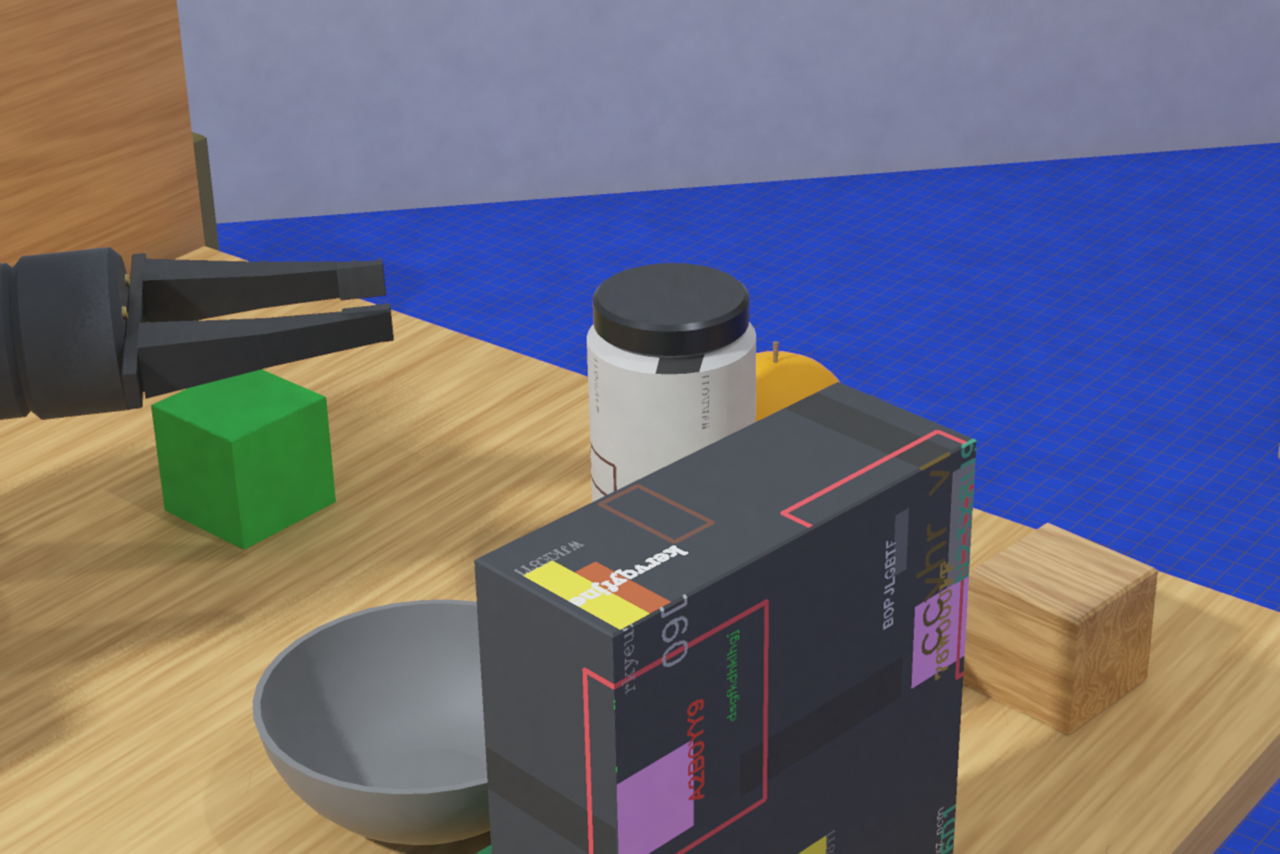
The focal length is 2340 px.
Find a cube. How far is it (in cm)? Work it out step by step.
Location: (244, 455)
Edges: (159, 471), (330, 449)
Apparent size = √((330 − 159)² + (471 − 449)²) = 172 px
Physical size ≈ 8.1 cm
Depth = focal length × physical size / apparent size = 2340 × 8.1 / 172 = 110.2 cm
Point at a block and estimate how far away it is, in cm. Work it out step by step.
Location: (1059, 627)
Edges: (1021, 711), (1092, 542)
Apparent size = √((1092 − 1021)² + (711 − 542)²) = 183 px
Physical size ≈ 7.6 cm
Depth = focal length × physical size / apparent size = 2340 × 7.6 / 183 = 97.2 cm
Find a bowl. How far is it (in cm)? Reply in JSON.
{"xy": [383, 722], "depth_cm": 94.4}
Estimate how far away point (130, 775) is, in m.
0.933
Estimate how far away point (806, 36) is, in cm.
366.9
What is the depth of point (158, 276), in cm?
94.6
